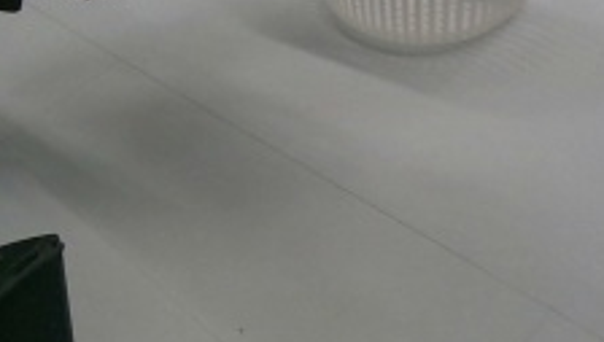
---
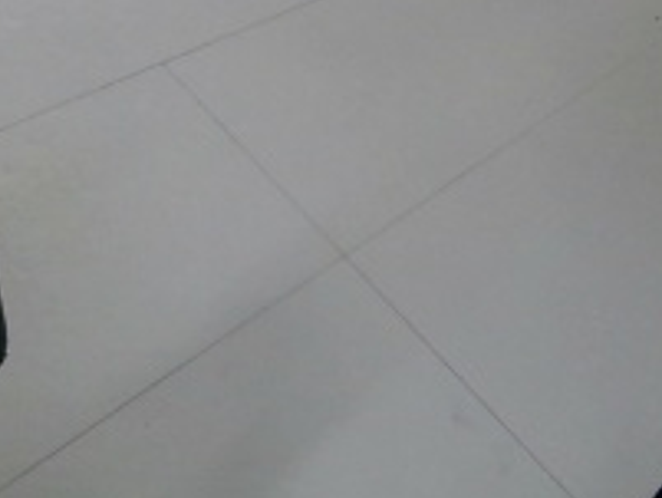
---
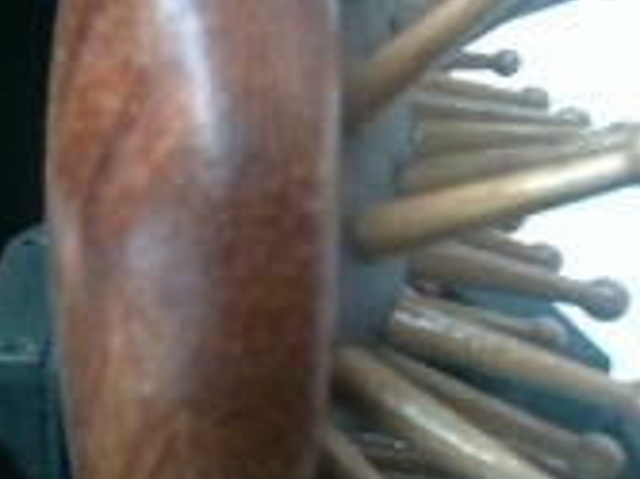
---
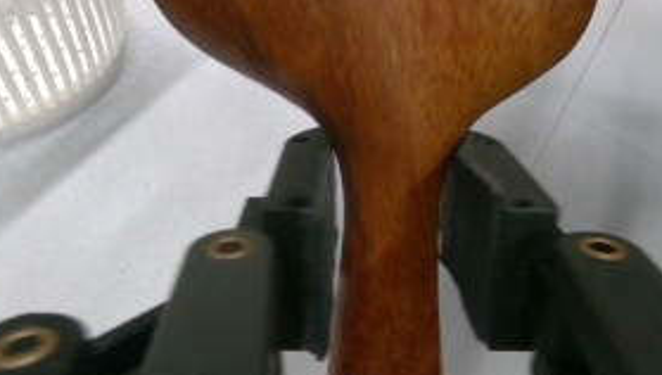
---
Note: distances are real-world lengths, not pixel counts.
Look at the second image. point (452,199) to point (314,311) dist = 6.9 centimetres
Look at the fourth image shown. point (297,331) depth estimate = 8.1 centimetres
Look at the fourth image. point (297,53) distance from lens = 9.6 centimetres
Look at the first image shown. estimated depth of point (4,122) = 37.0 centimetres
